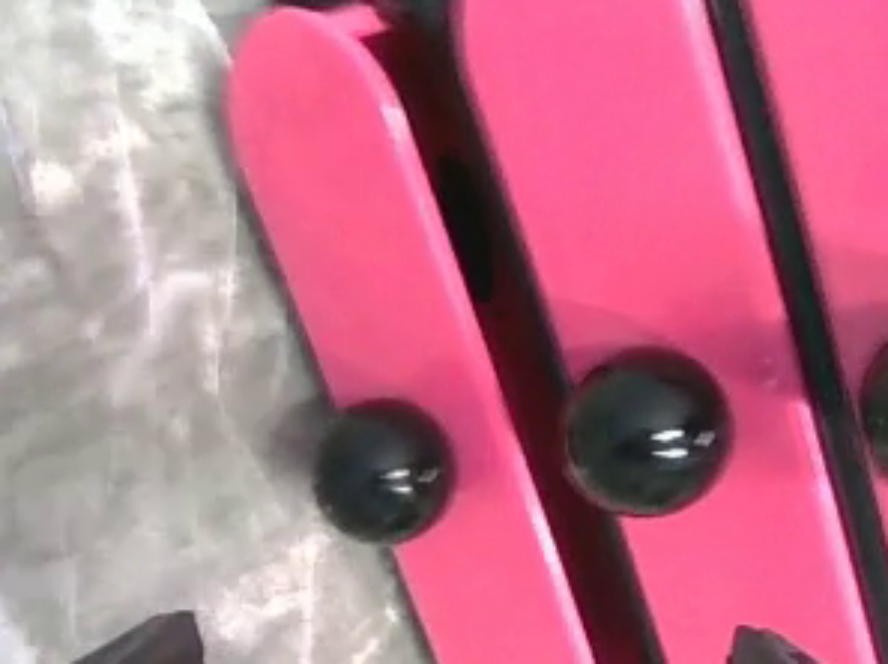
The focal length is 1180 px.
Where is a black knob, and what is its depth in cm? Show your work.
Location: (650, 435)
Opposite edges: (647, 351), (647, 515)
Size in pixels = 515 − 351 = 164 px
Physical size ≈ 2.9 cm
Depth = focal length × physical size ÷ size in pixels = 1180 × 2.9 ÷ 164 = 20.9 cm
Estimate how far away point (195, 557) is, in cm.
25.0
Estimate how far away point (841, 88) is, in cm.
16.9
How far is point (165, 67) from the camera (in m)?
0.24
